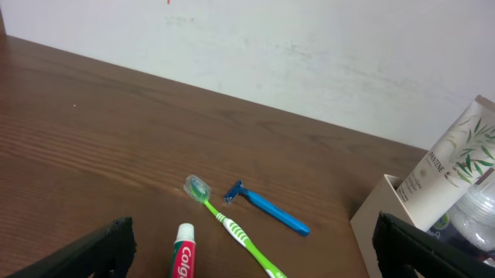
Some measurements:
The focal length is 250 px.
Q: Say whether the arm needs to shift left or right to align with the toothpaste at (184, 255).
A: left
Q: Say whether the arm needs to shift left or right to align with the white tube at (456, 165).
A: right
Q: Forward distance along the approach axis, fingertips to the white tube at (456, 165), in cm? Just the number.
A: 13.4
Q: would 5.1 centimeters of forward travel leave the gripper short of the toothpaste at (184, 255)
A: yep
